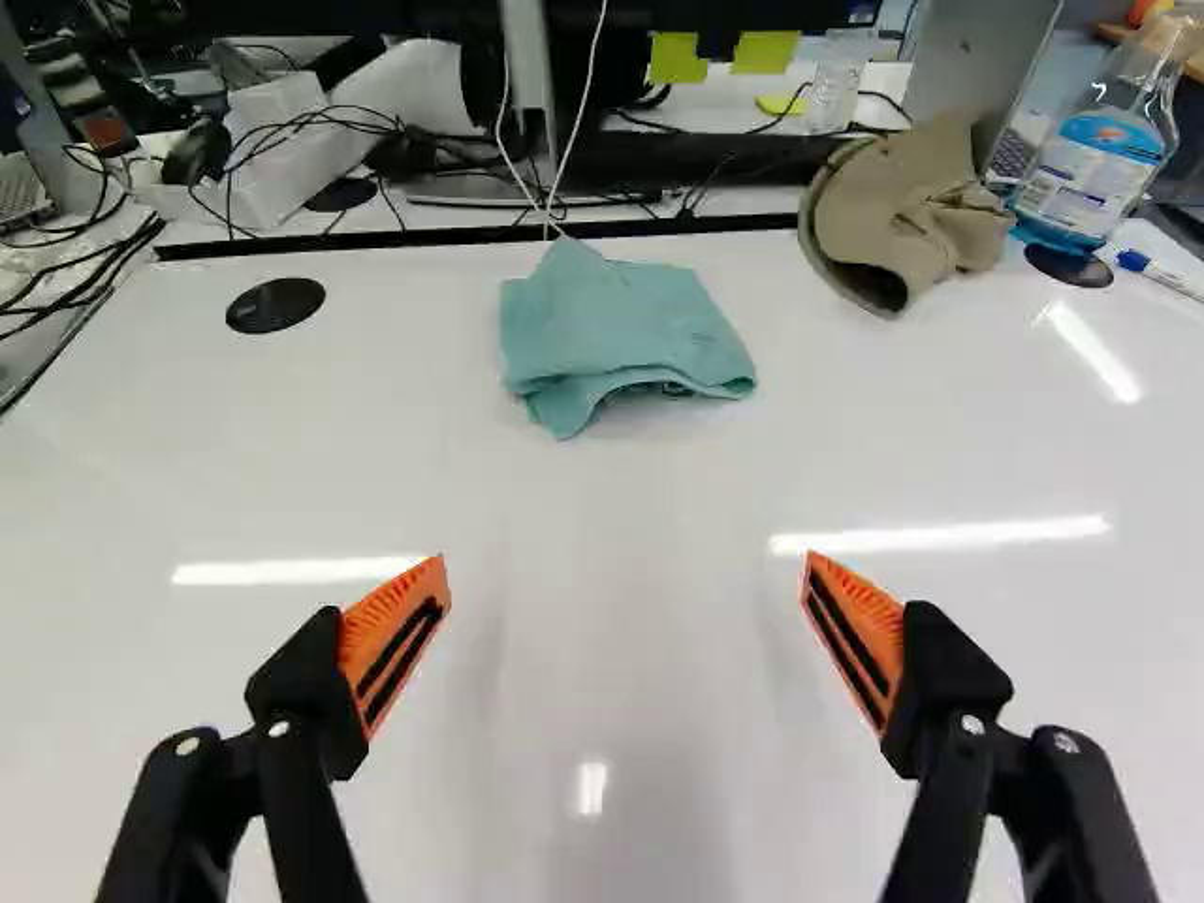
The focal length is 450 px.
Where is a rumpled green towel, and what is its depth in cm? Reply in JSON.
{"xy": [617, 333], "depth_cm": 33.8}
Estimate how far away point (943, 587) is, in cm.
26.8
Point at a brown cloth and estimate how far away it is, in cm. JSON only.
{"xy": [903, 213], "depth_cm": 47.2}
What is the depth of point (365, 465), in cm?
32.0
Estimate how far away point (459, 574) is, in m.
0.272
